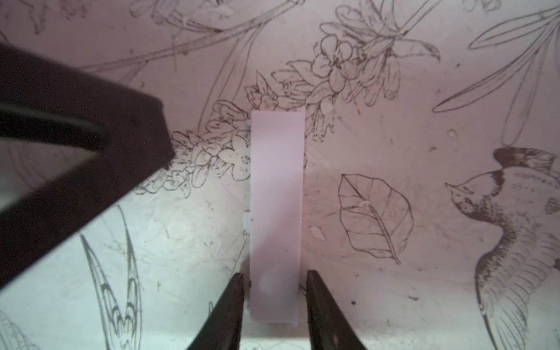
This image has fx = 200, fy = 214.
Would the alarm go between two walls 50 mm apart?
yes
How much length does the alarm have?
94 mm
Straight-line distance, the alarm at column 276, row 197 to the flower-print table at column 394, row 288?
74 mm
